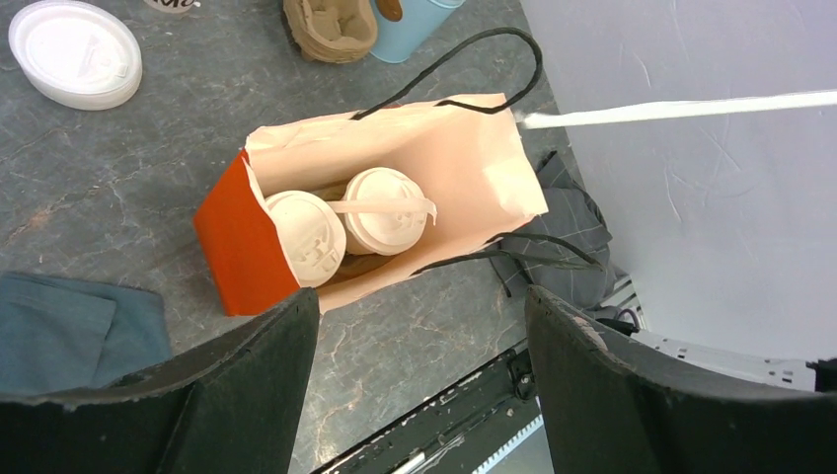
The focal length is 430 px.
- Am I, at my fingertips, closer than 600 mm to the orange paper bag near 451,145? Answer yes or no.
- yes
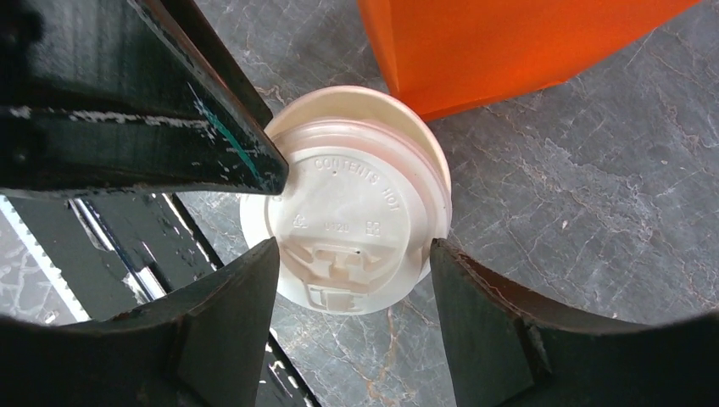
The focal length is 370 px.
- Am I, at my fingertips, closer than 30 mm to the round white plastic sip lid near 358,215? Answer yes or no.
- yes
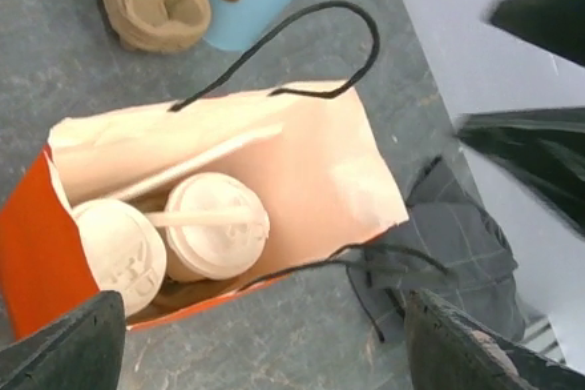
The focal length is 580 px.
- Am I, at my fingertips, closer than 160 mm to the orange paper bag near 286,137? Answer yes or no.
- no
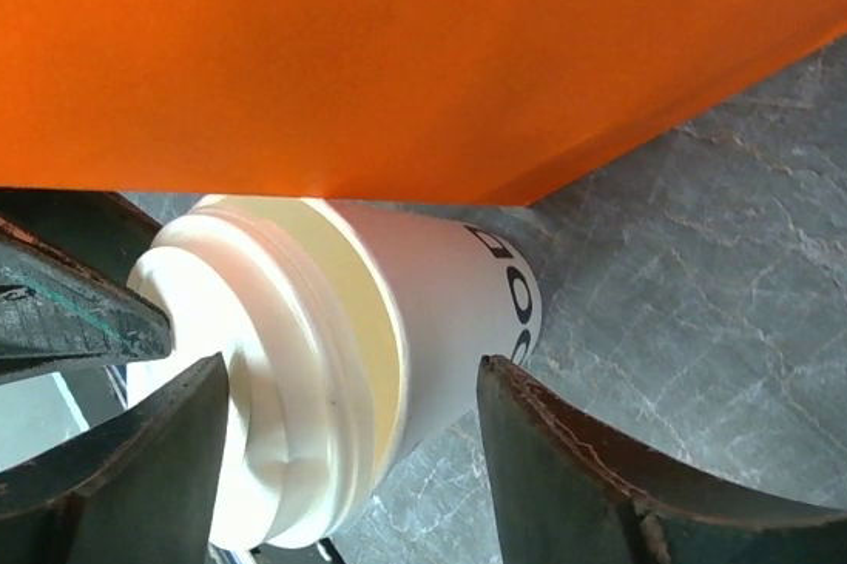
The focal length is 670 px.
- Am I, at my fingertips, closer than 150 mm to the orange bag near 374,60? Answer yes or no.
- yes
